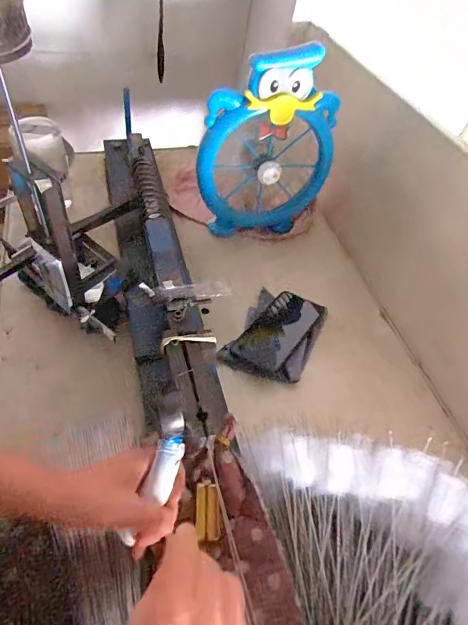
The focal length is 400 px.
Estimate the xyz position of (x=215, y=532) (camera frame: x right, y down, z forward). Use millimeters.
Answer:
(-21, 217, 411)

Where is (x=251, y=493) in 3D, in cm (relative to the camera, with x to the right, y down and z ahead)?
(1.6, 18.4, 42.8)

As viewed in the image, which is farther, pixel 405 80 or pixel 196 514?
pixel 405 80

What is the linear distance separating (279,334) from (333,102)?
37.7cm

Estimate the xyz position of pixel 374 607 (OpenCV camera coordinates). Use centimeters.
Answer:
(12.3, 26.2, 38.7)

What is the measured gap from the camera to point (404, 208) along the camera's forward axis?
64.6 centimetres

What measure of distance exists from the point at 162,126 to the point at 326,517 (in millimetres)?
1358

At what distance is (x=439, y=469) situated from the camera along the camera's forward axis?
375mm

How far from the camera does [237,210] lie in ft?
2.482

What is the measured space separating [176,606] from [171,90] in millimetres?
1378

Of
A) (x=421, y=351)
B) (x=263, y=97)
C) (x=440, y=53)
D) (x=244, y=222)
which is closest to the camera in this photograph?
(x=263, y=97)

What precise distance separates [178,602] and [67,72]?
4.449 feet

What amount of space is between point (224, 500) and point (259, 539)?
48 mm

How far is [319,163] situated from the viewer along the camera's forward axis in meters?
0.710

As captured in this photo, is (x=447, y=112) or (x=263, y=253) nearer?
(x=263, y=253)

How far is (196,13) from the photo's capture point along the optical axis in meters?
0.968

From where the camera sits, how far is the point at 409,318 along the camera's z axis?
2.194 ft

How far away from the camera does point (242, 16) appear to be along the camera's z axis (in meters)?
1.023

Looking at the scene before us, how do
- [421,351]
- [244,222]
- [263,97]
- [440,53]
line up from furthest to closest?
[440,53] → [244,222] → [421,351] → [263,97]

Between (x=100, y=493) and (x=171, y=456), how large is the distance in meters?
0.067

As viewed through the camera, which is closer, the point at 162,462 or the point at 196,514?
the point at 162,462

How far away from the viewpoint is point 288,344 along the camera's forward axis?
60.3 cm

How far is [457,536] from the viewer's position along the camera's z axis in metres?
0.367
